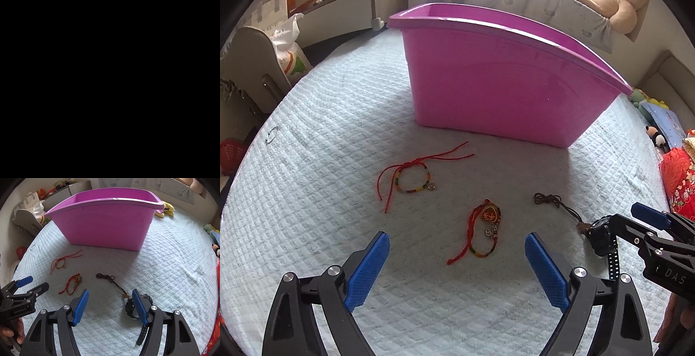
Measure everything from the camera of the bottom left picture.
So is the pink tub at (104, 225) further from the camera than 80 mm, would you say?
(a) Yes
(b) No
a
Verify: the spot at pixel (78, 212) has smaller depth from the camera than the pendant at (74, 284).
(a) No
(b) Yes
b
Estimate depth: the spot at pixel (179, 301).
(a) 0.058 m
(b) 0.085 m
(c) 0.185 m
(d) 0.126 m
c
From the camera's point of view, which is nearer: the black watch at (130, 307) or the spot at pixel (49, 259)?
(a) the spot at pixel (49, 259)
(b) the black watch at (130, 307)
b
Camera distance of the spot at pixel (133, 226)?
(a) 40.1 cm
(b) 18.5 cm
b
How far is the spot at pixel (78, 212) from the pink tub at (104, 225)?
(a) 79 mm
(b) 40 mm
a
